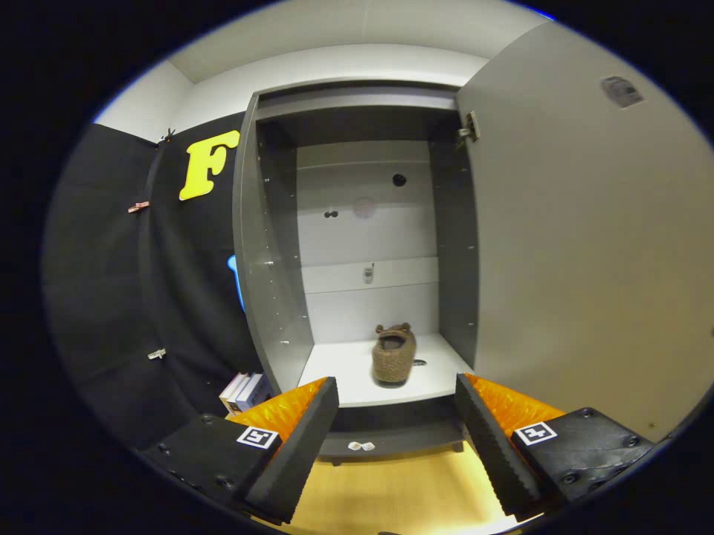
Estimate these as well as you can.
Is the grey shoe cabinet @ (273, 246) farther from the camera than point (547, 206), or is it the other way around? The grey shoe cabinet @ (273, 246).
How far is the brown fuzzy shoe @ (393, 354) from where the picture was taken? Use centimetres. Approximately 41.1 cm.
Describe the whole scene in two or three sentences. A gripper faces a tall grey cabinet whose door stands open on the right, with a brown fuzzy item of footwear sitting inside at the bottom. To the left, black fabric hangs with a big yellow letter on it, and a few books stand below. The floor is a light wood colour.
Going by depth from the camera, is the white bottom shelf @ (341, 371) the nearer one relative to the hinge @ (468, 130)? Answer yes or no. No.
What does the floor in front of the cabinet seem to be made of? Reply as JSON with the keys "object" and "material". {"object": "floor", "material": "wood or wood-effect laminate"}
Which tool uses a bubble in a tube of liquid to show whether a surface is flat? A spirit level does.
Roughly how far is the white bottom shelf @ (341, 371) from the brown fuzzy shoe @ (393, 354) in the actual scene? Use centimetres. Approximately 13.2 cm.
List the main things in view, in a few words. Open cabinet, slipper, yellow letter, books, black curtain, gripper jaws
